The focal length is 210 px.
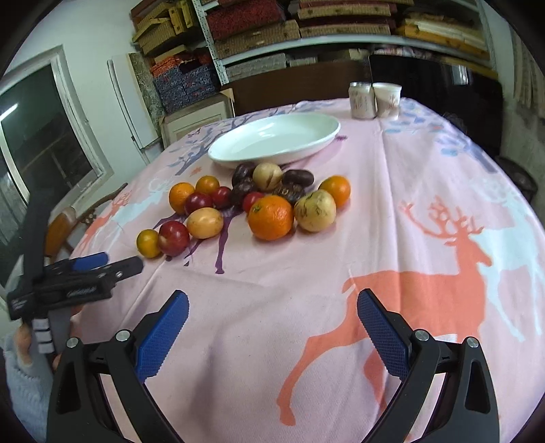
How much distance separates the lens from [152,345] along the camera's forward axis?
0.213ft

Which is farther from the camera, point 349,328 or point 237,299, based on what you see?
point 237,299

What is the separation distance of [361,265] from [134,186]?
0.53 metres

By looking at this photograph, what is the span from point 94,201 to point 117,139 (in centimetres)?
46.1

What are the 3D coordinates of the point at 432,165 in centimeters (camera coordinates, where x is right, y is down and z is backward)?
(23.0, -9.7, -23.0)

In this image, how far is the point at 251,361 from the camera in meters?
0.13

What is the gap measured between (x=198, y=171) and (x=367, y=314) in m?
0.40

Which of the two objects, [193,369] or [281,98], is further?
[281,98]

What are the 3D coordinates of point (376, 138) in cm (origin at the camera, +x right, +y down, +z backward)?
(19.2, -17.5, -33.1)

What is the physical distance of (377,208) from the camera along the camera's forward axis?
0.682ft

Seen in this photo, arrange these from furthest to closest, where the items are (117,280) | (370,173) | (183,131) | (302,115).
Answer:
(183,131) → (302,115) → (370,173) → (117,280)

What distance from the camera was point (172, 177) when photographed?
1.407ft

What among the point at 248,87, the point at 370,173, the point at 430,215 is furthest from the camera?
the point at 248,87

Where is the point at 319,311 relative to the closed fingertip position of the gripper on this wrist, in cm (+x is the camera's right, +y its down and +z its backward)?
(3.3, 2.3, -1.8)

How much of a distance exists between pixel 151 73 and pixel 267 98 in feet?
3.49

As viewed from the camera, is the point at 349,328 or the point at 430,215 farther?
the point at 430,215

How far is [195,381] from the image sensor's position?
12.3 centimetres

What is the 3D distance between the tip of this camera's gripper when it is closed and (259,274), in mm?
61

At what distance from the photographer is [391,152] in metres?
0.28

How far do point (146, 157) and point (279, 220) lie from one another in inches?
63.01

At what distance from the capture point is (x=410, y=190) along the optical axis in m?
0.21

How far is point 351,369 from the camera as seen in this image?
0.11 m

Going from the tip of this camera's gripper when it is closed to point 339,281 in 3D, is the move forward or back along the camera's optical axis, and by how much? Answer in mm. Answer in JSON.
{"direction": "forward", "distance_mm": 31}

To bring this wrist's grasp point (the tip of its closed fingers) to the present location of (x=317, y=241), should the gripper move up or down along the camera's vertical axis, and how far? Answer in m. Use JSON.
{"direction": "up", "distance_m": 0.028}

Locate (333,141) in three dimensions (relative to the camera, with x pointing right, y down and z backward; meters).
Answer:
(0.111, -0.171, -0.358)

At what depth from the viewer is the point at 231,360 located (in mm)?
133

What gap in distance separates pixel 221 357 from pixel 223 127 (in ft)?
2.16
